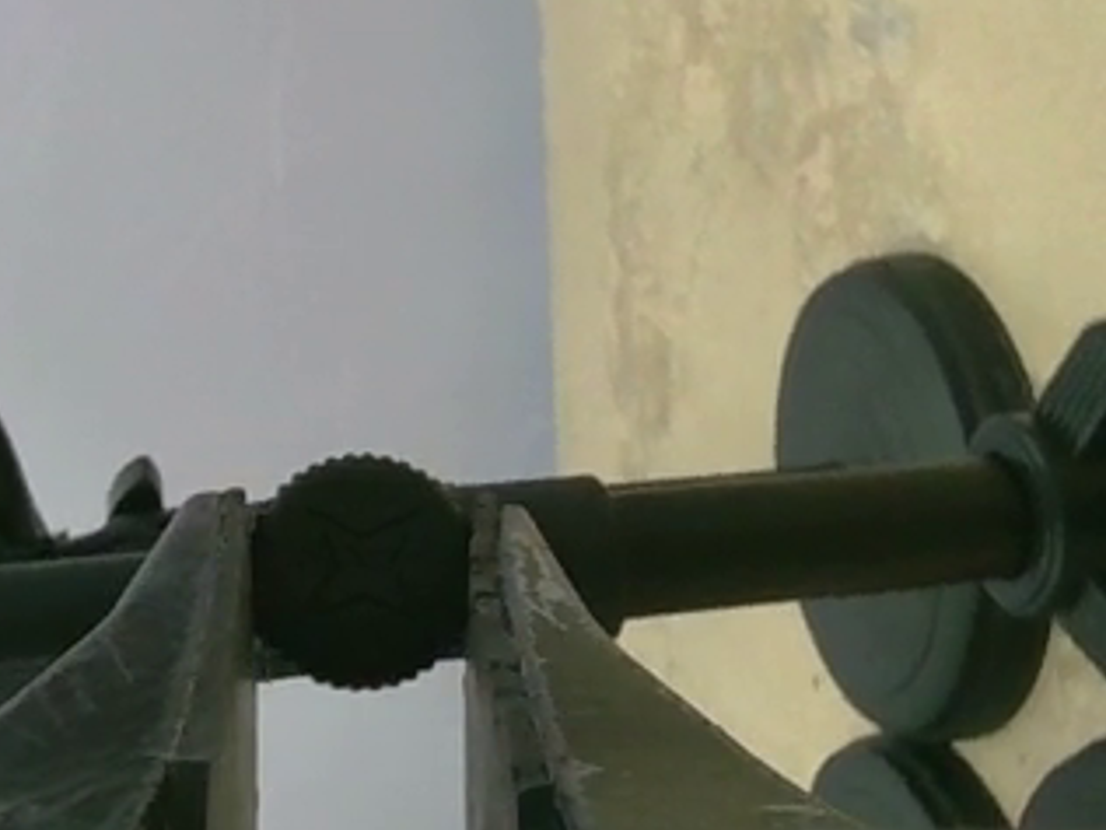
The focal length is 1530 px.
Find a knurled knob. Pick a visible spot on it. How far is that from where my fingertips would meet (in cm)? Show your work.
Where the fingertips would meet: pixel (366, 623), depth ≈ 14.8 cm
Knurled knob: pixel (358, 576), depth ≈ 13.5 cm
Ahead = object depth − fingertip depth = 13.5 − 14.8 = -1.3 cm
Right of the fingertips ≈ 0.0 cm
Down from the fingertips ≈ -0.6 cm
Distance = √(ahead² + right² + down²) = √((-1.3)² + 0.0² + (-0.6)²) = 1.4 cm
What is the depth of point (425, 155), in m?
0.764
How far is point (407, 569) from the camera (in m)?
0.135
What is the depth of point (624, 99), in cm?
57.0
